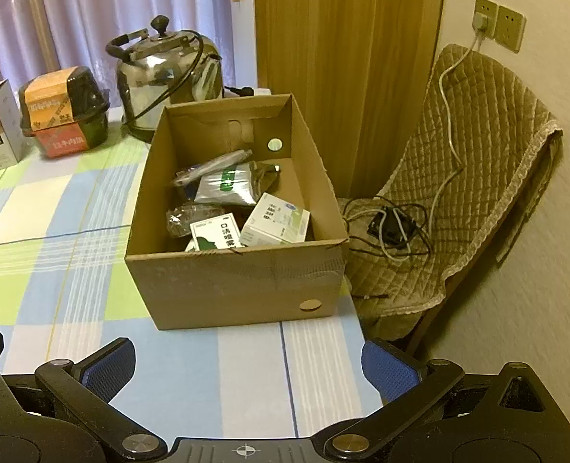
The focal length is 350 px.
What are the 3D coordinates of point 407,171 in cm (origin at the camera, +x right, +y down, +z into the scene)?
(35.3, -17.4, 98.4)

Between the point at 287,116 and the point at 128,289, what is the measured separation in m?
0.37

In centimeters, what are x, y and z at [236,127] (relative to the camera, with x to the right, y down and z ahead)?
(-7.8, -17.4, 57.4)

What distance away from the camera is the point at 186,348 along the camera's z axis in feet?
1.25

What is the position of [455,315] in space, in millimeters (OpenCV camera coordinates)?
(495, 229, 927)

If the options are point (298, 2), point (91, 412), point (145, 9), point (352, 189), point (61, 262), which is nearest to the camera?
point (91, 412)

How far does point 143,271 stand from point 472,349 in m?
0.88

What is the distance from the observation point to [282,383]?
1.166 feet

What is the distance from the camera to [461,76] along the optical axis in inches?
27.84

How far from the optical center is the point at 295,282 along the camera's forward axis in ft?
1.17

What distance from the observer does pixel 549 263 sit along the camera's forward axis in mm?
583

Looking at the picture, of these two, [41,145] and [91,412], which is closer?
[91,412]

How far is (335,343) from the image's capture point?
1.284ft

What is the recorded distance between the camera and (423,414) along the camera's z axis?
6.6cm

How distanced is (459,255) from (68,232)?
0.79 meters

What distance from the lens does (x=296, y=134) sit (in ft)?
1.83

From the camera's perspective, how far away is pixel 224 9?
4.485ft

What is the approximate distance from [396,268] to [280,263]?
62.2 cm

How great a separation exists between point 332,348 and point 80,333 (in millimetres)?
308

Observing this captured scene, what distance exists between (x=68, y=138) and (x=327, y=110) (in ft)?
2.17

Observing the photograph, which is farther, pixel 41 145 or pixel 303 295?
pixel 41 145

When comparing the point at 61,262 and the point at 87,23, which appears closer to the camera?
the point at 61,262

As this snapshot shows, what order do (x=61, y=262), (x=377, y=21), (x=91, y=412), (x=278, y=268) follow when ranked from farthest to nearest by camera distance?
(x=377, y=21) > (x=61, y=262) > (x=278, y=268) > (x=91, y=412)
